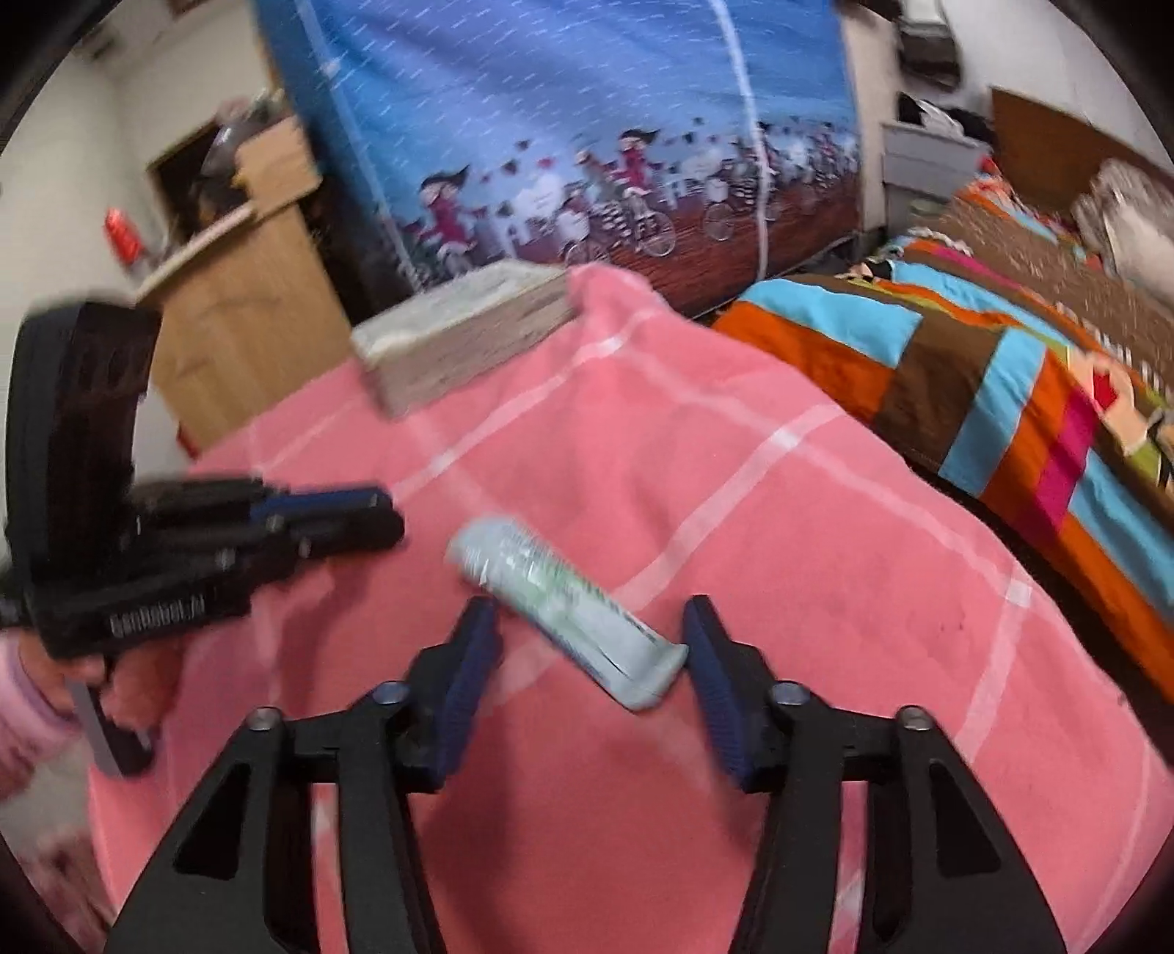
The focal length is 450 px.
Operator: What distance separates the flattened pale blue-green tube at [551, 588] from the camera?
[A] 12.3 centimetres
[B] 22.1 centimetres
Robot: [A] 12.3 centimetres
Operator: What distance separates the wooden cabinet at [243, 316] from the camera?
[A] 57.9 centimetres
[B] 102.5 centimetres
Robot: [A] 57.9 centimetres
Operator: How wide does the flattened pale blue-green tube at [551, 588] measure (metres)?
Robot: 0.020 metres
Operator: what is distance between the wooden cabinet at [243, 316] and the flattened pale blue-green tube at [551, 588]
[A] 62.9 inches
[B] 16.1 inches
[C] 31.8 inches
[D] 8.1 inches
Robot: [C] 31.8 inches
